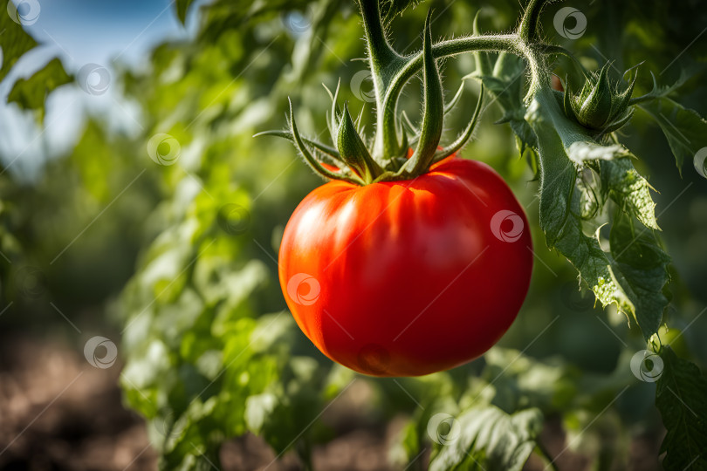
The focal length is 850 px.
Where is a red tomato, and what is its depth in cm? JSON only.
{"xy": [408, 268], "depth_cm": 27.3}
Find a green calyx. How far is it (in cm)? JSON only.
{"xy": [600, 103], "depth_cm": 25.3}
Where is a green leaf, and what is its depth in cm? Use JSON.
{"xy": [571, 218], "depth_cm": 25.2}
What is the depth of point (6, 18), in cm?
32.6
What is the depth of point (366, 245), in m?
0.274
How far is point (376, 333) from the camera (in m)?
0.279
